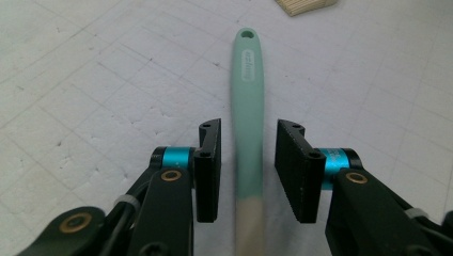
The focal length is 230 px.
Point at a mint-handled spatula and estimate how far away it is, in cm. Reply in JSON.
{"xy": [247, 123], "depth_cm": 11.4}
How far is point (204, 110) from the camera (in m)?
0.124
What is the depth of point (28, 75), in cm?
13.4
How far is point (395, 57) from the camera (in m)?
0.145
